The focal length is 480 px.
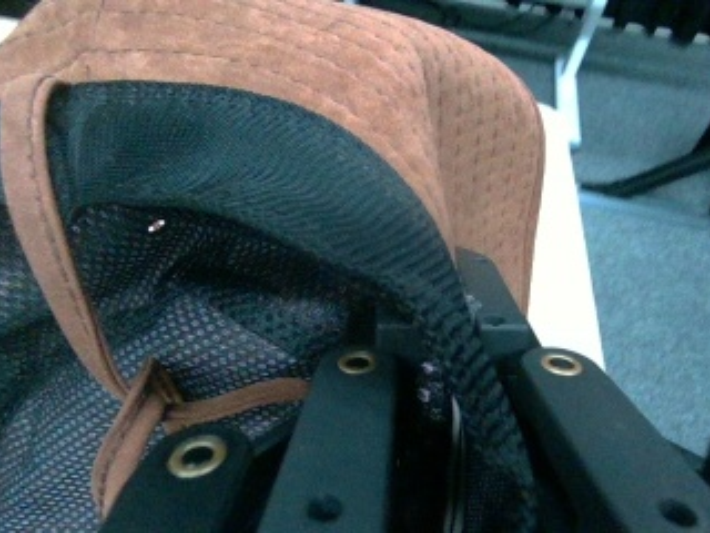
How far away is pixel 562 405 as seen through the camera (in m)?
0.063

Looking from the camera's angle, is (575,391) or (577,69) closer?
(575,391)

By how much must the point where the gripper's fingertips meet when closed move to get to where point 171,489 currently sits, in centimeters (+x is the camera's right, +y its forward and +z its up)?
(-3.5, -5.8, -1.8)

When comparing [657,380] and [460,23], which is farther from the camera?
[460,23]

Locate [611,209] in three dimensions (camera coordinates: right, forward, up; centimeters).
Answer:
(66.8, 121.4, 14.8)

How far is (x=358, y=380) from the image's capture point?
0.069m

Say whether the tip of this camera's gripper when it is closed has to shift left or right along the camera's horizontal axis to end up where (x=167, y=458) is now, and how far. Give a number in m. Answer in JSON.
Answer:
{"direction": "left", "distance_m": 0.038}

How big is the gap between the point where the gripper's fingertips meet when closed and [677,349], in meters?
1.100

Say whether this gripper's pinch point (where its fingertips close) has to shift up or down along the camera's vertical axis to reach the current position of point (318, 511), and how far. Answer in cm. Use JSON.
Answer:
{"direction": "down", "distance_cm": 1.9}

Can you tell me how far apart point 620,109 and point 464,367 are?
1742mm

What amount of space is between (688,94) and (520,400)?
1.993 meters

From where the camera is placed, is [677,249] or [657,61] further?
[657,61]

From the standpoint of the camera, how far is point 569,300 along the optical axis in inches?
11.77

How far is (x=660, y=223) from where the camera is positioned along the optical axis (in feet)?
3.914

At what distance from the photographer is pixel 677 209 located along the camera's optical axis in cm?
122.5

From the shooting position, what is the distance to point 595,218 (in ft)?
3.905

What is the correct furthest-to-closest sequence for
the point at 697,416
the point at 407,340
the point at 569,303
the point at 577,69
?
the point at 577,69
the point at 697,416
the point at 569,303
the point at 407,340

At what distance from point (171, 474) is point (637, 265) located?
1.261 meters

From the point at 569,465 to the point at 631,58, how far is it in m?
2.097

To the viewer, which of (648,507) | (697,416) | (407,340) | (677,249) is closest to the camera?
(648,507)

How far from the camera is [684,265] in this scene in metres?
1.114

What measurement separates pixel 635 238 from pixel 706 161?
0.240m

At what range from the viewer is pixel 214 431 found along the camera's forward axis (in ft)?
0.204

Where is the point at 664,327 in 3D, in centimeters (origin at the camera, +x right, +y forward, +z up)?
(67.4, 100.6, -13.3)

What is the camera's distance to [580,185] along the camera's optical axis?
125.8cm

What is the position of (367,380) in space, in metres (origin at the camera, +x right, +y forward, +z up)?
(0.002, 0.069, -0.016)

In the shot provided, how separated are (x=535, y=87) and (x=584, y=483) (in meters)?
1.707
